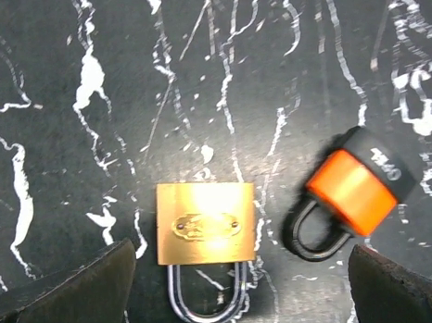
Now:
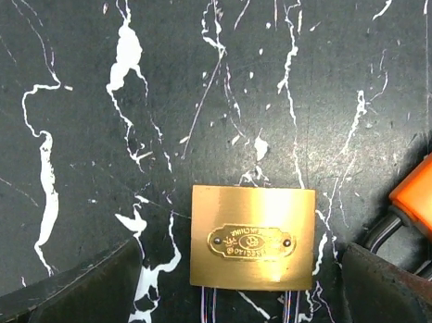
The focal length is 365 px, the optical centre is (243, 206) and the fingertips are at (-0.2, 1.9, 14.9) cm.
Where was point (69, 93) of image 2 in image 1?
[39, 110]
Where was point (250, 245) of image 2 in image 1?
[206, 228]
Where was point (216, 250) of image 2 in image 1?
[179, 234]
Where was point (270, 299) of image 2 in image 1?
[222, 274]
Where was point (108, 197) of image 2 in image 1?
[79, 199]
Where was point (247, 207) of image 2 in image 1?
[202, 199]
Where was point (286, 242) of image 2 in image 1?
[234, 223]
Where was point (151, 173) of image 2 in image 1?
[117, 177]
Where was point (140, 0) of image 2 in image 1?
[100, 34]
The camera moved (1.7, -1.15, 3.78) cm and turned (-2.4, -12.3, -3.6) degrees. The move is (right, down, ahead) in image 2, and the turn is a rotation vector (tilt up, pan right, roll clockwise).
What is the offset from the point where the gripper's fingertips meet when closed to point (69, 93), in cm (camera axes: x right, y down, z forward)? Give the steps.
Same point in image 1: (39, 110)
Lens distortion: small
Corrected for the turn = (39, 110) rotated by (2.4, 12.3, 3.6) degrees = (136, 93)
Shift in x = 136 - 69 = 67 px
Pixels from centre = 136 - 243 = -107 px
Depth = (focal length × move right - pixels from centre × move ahead) / shift = (365 × 1.7 - (-107) × 3.78) / 67 = (620.5 - (-404.46)) / 67 = 1024.96 / 67 = 15.3 cm
Right of the camera = (x - centre x) × depth / focal length = (69 - 243) × 15.3 / 365 = -7.3 cm
Down from the camera = (y - centre y) × depth / focal length = (93 - 206) × 15.3 / 365 = -4.7 cm
Offset = (right, down, depth) - fingertips = (-7.3, -4.7, 15.3) - (-0.2, 1.9, 14.9) = (-7.1, -6.6, 0.4) cm
Between the fingers? no
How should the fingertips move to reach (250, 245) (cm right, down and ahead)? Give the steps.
Same point in image 1: (206, 228)
Lens distortion: small
Corrected for the turn = (206, 228) rotated by (2.4, 12.3, 3.6) degrees = (284, 213)
Shift in x = 284 - 250 = 34 px
Pixels from centre = 284 - 243 = 41 px
Depth = (focal length × move right - pixels from centre × move ahead) / shift = (365 × 1.7 - 41 × 3.78) / 34 = (620.5 - 154.98) / 34 = 465.52 / 34 = 13.7 cm
Right of the camera = (x - centre x) × depth / focal length = (250 - 243) × 13.7 / 365 = 0.3 cm
Down from the camera = (y - centre y) × depth / focal length = (245 - 206) × 13.7 / 365 = 1.5 cm
Offset = (right, down, depth) - fingertips = (0.3, 1.5, 13.7) - (-0.2, 1.9, 14.9) = (0.5, -0.4, -1.2) cm
Between the fingers? maybe
